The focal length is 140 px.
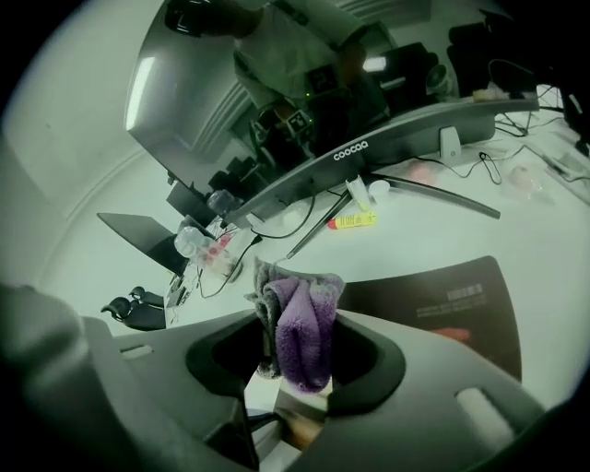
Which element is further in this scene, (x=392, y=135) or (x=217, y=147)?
(x=217, y=147)

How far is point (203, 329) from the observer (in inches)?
2.15

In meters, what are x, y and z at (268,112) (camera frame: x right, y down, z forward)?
(-0.031, -0.147, 0.128)

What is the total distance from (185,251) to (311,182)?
11.81 inches

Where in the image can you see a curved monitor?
(369,148)

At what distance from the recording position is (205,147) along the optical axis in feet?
0.573

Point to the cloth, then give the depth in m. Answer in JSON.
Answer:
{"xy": [301, 325], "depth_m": 0.067}

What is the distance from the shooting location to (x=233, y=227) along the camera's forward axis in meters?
0.671

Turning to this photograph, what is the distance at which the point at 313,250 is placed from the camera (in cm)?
24.1

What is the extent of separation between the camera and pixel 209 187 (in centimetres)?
24.6

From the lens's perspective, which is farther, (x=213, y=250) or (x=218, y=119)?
(x=213, y=250)

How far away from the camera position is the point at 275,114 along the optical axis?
0.129 meters

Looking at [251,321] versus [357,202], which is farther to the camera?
[357,202]

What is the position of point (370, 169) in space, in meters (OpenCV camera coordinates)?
(0.148, -0.138, 0.239)

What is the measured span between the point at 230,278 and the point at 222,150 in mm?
295

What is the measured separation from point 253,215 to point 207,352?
0.450 m

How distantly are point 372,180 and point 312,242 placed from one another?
0.154 metres

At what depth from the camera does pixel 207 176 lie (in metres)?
0.224

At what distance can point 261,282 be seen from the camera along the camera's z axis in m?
0.099
